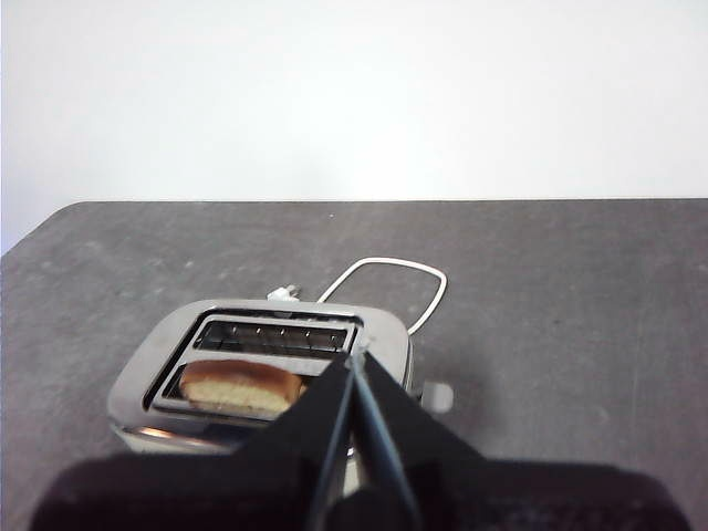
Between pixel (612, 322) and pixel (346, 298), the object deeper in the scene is pixel (346, 298).
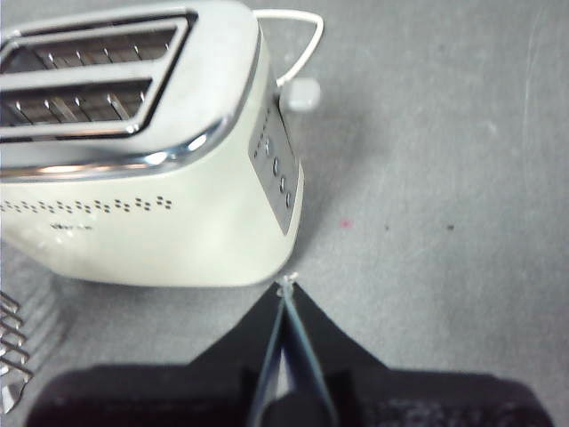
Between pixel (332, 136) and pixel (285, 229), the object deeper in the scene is pixel (332, 136).
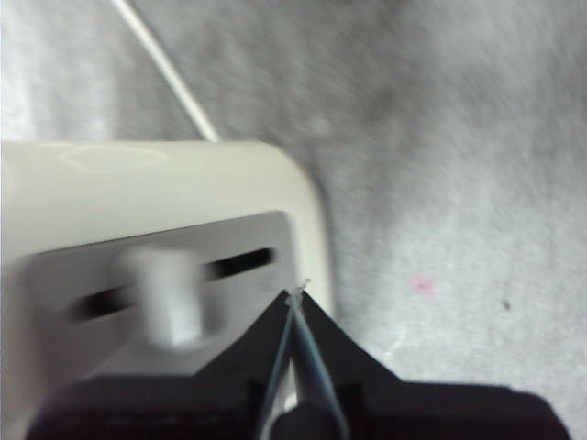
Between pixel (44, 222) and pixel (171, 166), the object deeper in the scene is pixel (171, 166).
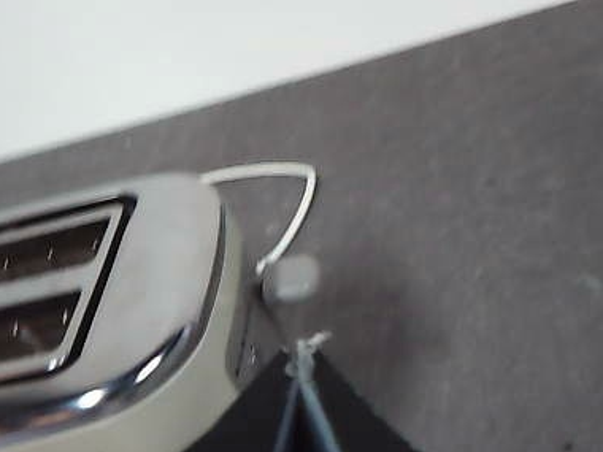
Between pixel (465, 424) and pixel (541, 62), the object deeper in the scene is pixel (541, 62).
